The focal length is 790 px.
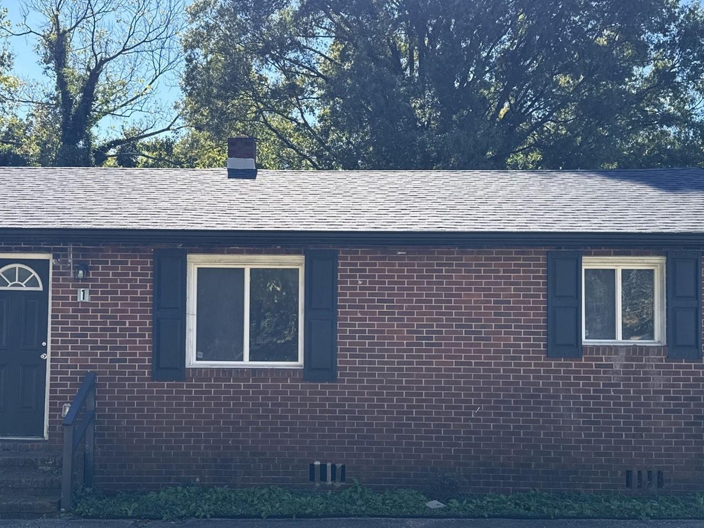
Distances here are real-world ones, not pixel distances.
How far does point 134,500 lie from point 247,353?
75.9 inches

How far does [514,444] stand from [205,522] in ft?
11.1

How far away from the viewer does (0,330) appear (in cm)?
856

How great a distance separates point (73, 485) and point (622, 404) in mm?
5857

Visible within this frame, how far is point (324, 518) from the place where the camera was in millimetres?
7444

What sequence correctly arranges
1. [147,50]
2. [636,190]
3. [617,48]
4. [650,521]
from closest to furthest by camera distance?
[650,521]
[636,190]
[617,48]
[147,50]

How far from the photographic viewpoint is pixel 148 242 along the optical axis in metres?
8.49

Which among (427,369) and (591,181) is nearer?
(427,369)

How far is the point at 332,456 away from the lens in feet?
27.6

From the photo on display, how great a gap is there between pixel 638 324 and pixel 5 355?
6.95 m

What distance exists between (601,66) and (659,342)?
15.3 meters

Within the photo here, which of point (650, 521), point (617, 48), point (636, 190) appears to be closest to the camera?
point (650, 521)

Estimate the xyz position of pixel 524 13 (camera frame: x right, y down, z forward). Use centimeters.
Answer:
(477, -693, 2260)

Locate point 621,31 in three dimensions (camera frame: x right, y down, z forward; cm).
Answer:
(744, -643, 2260)

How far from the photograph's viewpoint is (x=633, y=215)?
897 cm

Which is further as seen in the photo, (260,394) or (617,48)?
(617,48)

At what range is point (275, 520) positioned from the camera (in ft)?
24.2

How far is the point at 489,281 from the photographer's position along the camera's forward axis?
863 cm

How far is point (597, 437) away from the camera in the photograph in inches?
335

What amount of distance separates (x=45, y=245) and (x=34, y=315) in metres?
0.80

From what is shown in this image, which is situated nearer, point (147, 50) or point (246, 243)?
point (246, 243)

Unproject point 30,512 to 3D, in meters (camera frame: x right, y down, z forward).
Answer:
(-3.09, 2.39, 7.38)

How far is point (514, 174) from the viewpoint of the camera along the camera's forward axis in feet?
37.8
